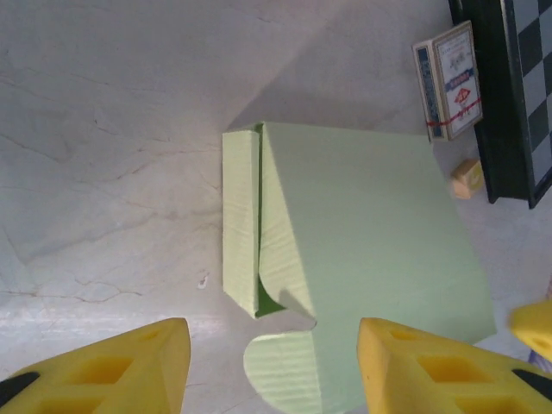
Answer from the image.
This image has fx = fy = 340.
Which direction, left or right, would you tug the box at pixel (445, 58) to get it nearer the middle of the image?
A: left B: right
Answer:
A
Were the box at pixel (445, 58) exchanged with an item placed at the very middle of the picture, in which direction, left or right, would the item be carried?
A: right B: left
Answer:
A
